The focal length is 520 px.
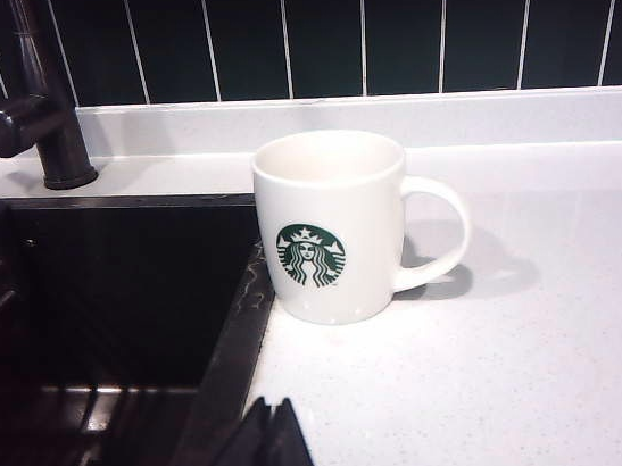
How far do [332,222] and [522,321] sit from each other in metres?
0.12

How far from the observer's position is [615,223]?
0.38 meters

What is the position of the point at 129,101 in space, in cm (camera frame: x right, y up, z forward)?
(-19.7, 14.3, 56.6)

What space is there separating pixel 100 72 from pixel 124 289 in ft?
0.78

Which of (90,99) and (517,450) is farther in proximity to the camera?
(90,99)

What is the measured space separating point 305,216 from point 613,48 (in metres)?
0.41

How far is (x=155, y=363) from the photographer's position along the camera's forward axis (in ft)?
1.70

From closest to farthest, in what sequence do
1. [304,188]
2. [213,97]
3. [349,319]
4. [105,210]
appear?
[304,188]
[349,319]
[105,210]
[213,97]

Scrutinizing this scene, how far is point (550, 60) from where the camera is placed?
0.50 meters

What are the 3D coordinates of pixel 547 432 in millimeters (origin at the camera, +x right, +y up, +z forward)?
(102, -86, 224)

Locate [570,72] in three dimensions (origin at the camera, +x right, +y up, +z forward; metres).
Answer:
(0.258, 0.160, 0.504)

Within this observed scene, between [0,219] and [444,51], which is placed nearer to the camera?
[0,219]

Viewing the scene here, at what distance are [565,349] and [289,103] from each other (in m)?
0.37

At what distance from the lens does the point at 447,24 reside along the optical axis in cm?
49.4

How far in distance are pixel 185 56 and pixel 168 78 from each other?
0.03 metres

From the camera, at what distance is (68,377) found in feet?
1.74

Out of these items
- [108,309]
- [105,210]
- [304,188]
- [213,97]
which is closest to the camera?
[304,188]

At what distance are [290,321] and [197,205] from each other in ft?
0.58

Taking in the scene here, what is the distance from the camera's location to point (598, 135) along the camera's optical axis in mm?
520

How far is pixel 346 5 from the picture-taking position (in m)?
0.49

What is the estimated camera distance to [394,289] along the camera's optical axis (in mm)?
304

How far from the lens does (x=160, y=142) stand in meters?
0.57

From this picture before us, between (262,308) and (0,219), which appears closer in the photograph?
(262,308)
